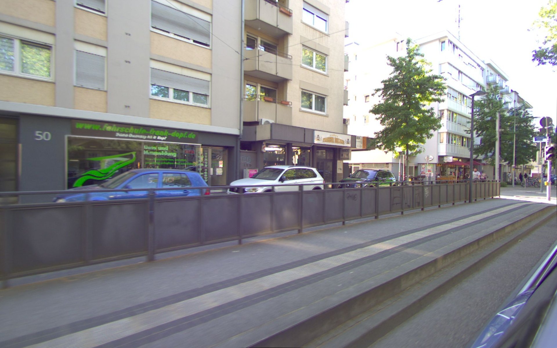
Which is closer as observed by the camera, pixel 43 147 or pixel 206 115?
pixel 43 147

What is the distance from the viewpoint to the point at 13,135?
10.5 meters

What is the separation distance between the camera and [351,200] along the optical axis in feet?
22.1

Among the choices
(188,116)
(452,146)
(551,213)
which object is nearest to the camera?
(551,213)

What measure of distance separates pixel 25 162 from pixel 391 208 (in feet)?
39.4

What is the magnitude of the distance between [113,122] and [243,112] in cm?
636

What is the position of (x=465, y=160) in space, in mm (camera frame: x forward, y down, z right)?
(34409, -1195, 22755)

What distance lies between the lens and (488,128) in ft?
114

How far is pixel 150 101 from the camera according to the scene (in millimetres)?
12386

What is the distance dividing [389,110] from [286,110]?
6.74 m

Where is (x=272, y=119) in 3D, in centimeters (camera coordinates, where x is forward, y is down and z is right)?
(1586, -272, -14)

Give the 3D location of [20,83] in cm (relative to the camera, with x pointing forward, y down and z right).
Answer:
(969, -284, -858)

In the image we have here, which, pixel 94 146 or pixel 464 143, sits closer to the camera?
pixel 94 146

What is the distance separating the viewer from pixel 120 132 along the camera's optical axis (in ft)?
38.4

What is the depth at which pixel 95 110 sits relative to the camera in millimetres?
11076

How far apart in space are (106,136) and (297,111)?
1064 centimetres

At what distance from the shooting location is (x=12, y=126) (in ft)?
34.3

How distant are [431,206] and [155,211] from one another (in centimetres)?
978

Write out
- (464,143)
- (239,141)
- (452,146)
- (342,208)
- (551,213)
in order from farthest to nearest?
(464,143) > (452,146) > (239,141) > (551,213) > (342,208)

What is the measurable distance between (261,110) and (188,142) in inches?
176

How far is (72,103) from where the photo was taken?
10.5 m

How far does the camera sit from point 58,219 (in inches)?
126

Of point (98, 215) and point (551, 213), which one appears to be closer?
point (98, 215)
